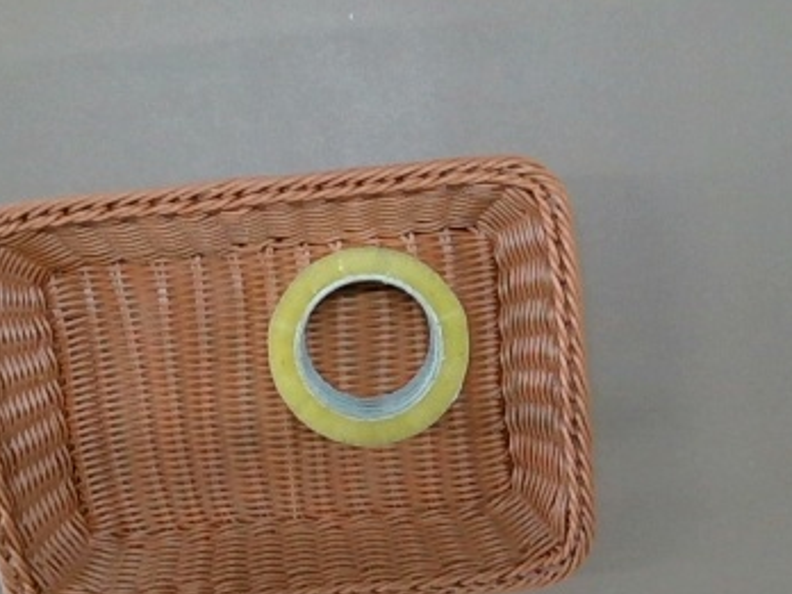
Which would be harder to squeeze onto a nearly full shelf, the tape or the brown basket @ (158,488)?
the brown basket
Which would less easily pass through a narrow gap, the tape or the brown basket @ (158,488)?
the brown basket
